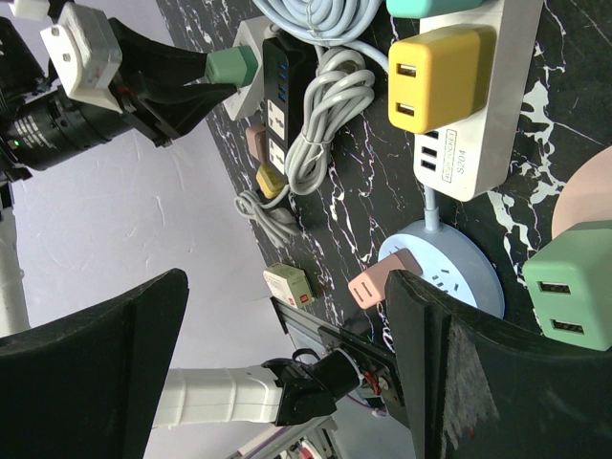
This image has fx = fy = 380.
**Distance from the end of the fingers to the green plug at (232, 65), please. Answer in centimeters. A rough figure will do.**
I'd put it at 30 centimeters.

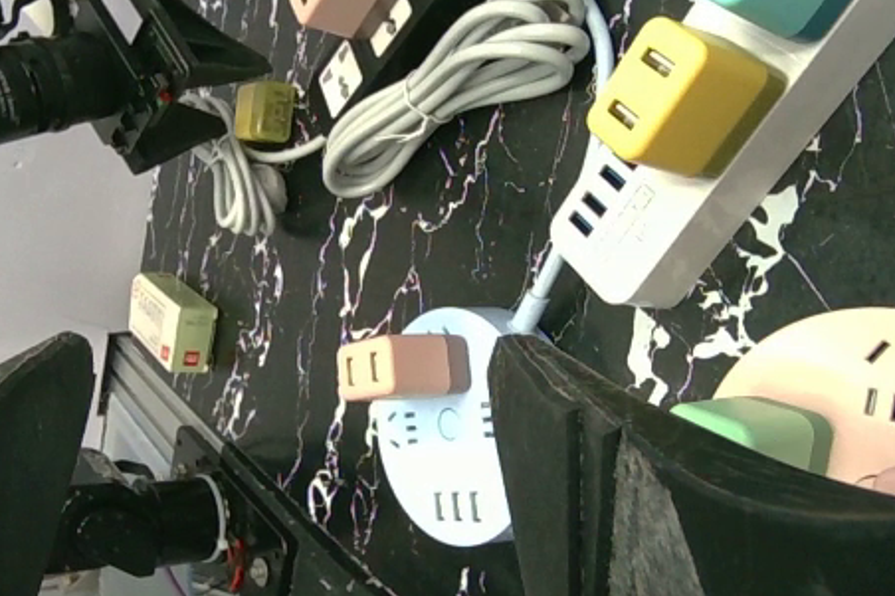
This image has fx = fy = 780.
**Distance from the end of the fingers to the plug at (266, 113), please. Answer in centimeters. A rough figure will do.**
I'd put it at 41 centimeters.

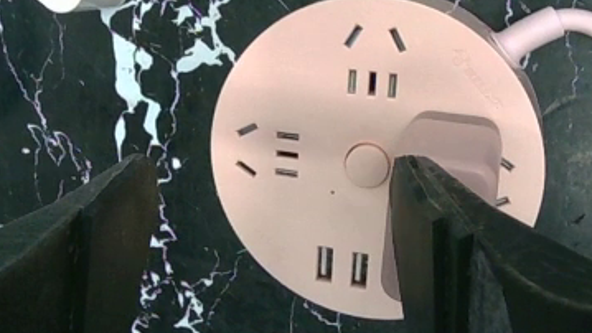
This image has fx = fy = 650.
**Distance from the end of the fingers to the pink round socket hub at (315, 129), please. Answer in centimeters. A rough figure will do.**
I'd put it at 6 centimeters.

